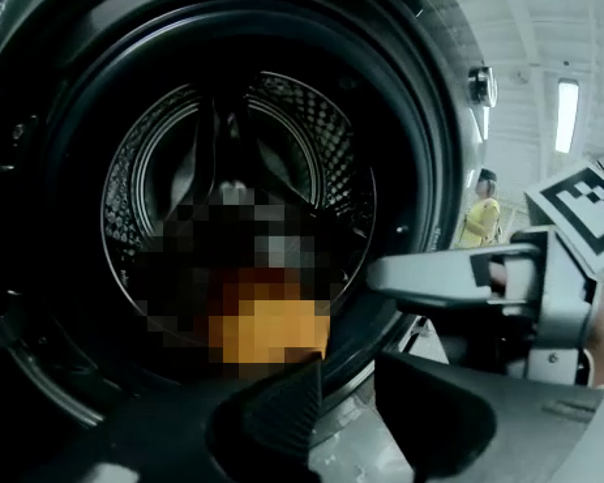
Q: Point (195, 184) — depth (m)? Round it. Just the number.
A: 0.47
Q: The drum at (240, 179) or point (467, 129): which one is nearer the camera?
A: point (467, 129)
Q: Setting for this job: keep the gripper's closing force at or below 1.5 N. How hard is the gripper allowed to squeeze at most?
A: The gripper may squeeze with at most 1.5 N of force.
Q: What distance separates point (285, 172) from the camera (m)? Round it. Just the number.
A: 0.56
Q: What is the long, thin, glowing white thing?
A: It is a light fixture on the ceiling.
Q: what is the distance from camera to point (335, 144) minus the distance to point (335, 327)
Give it in m. Round it. Just the number.
A: 0.17
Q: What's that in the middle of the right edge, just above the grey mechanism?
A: a black-and-white square marker
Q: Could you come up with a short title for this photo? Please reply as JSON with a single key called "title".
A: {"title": "A Gripper Reaching Into a Washing Machine"}
